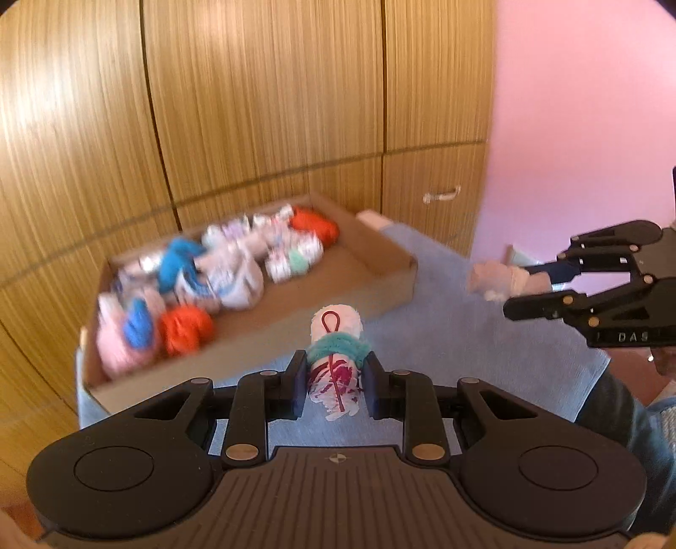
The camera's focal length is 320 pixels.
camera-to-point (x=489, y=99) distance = 53 cm.
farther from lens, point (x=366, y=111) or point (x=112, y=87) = Point (x=366, y=111).
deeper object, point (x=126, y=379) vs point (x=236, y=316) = Point (x=236, y=316).
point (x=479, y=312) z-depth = 29 cm.
